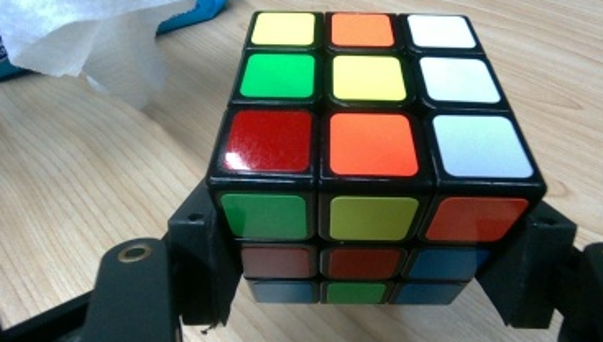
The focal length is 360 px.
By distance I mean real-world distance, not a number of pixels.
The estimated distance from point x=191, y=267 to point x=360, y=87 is 2.0 inches.
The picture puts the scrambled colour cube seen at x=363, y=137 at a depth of 2.7 inches.
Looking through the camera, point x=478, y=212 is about 2.6 inches away.
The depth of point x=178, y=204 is 7.3 inches.
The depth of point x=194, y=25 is 11.9 inches.
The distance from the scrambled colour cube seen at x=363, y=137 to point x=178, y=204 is 5.6 inches.
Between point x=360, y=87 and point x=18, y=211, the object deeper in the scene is point x=18, y=211.
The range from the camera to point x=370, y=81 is 3.0 inches.
